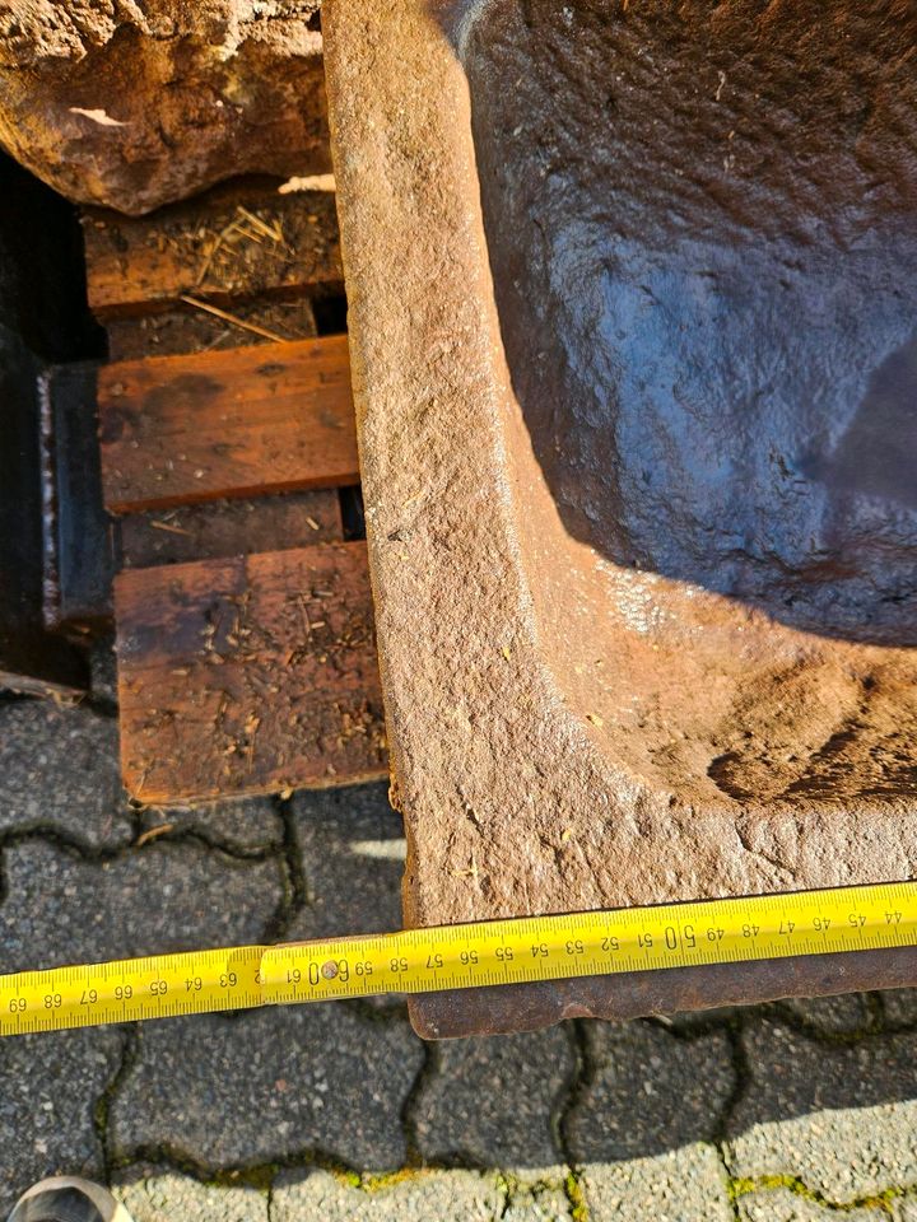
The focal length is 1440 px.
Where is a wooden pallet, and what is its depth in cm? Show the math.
Pixel: (232, 499)
Opposite edges: (212, 194), (252, 789)
Span in pixels = sqrt((252 - 212)**2 + (789 - 194)**2) = 596 px
Real span ~ 38.4 cm
Distance = focal length * real span / span in pixels = 1440 * 38.4 / 596 = 92.8 cm
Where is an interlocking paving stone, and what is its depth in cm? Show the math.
Pixel: (271, 1087)
Opposite edges: (113, 1102), (414, 1077)
Span in pixels = sqrt((414 - 113)**2 + (1102 - 1077)**2) = 302 px
Real span ~ 20.9 cm
Distance = focal length * real span / span in pixels = 1440 * 20.9 / 302 = 99.7 cm
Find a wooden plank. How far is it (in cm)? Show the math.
Pixel: (247, 675)
Opposite edges: (122, 716), (372, 637)
Span in pixels = sqrt((372 - 122)**2 + (716 - 637)**2) = 262 px
Real span ~ 16.2 cm
Distance = focal length * real span / span in pixels = 1440 * 16.2 / 262 = 89.0 cm
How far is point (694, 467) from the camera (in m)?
0.919
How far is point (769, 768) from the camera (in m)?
0.791
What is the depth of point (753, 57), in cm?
86.2
